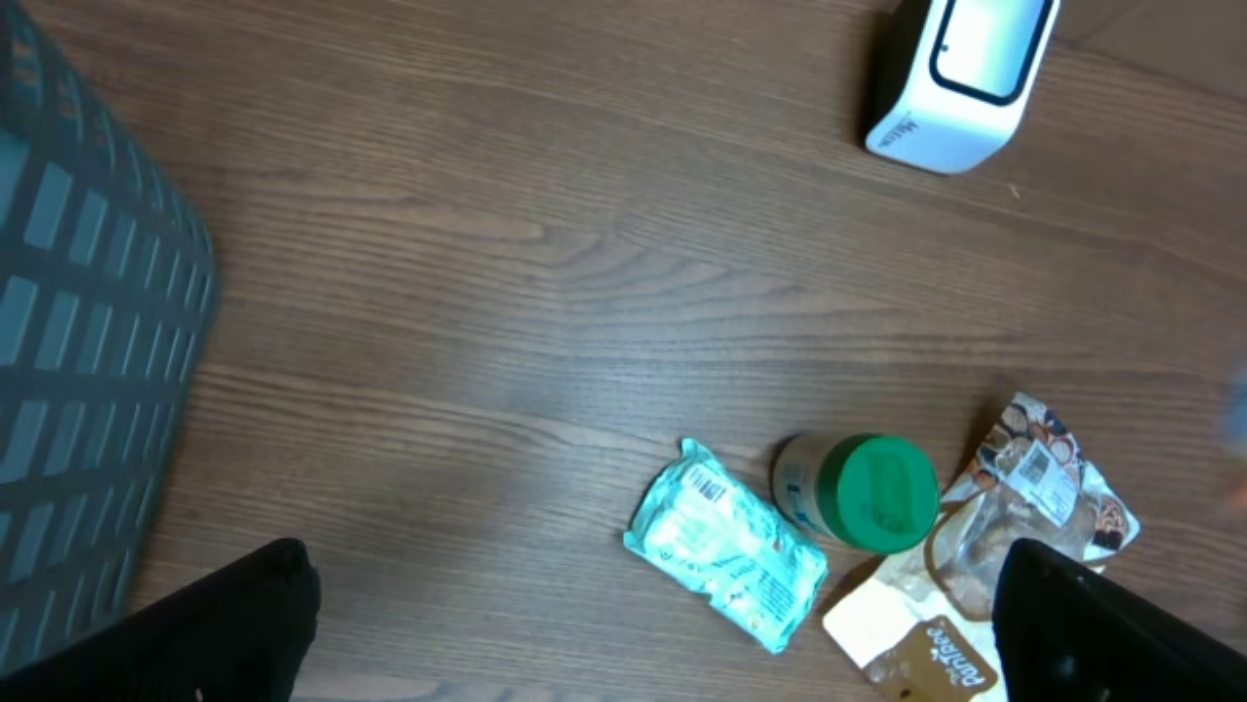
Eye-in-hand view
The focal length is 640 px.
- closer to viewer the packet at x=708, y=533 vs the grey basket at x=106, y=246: the grey basket
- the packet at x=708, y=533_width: 69 mm
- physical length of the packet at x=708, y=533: 121 mm
